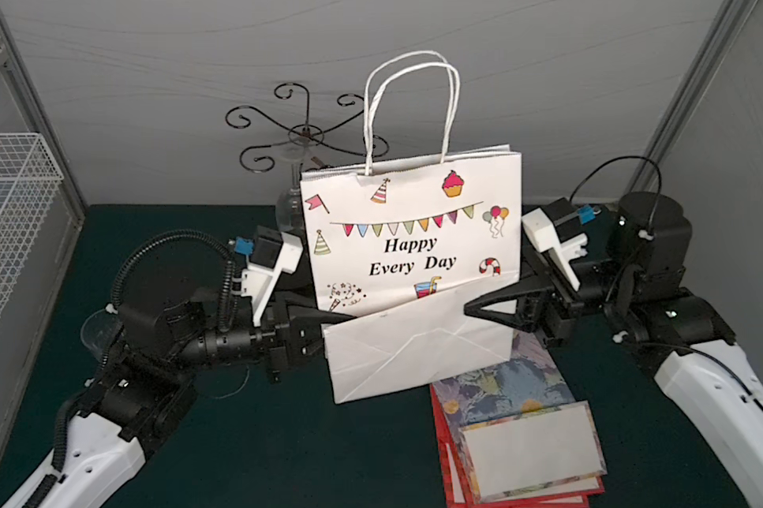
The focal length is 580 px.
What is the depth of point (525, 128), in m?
1.106
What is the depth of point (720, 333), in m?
0.530
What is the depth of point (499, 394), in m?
0.926
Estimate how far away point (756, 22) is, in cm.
91.6
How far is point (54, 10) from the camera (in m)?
0.937
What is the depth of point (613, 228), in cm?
58.4
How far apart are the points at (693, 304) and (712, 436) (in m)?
0.125
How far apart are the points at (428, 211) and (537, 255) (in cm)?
14.6
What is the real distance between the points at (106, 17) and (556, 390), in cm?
94.8
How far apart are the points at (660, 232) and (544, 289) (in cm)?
11.7
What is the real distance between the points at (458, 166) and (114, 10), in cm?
69.9
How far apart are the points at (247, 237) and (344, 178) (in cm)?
11.2
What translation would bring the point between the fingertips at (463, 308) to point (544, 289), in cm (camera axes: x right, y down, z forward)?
7.8, -2.1, -1.7
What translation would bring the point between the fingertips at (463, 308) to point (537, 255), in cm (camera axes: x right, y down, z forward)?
8.0, -5.5, 0.7
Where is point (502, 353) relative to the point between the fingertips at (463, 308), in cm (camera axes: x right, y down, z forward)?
5.8, 5.7, 5.9
